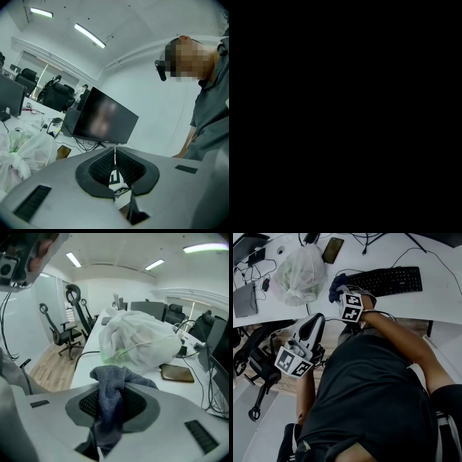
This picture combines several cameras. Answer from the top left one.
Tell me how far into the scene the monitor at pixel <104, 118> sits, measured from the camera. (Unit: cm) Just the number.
51.3

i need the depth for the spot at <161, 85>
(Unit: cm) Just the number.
105.7

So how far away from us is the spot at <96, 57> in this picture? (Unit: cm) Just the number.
243.6

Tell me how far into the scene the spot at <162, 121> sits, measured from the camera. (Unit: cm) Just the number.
88.5

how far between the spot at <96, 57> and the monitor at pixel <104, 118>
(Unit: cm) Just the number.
333.5

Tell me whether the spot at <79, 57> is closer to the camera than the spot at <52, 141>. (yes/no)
no

